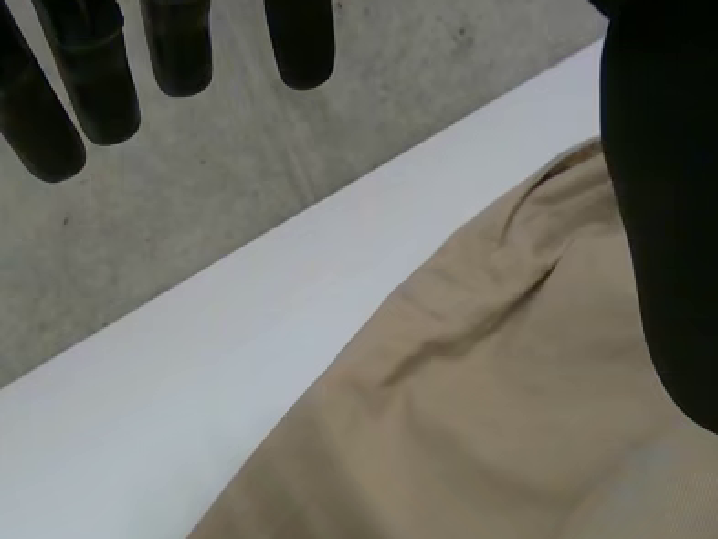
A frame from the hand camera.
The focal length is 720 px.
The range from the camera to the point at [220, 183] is 66 cm.
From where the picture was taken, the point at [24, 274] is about 60 cm away.
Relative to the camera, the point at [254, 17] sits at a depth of 64 cm.
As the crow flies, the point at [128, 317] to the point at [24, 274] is 10 cm.
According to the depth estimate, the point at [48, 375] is 60 cm from the camera.
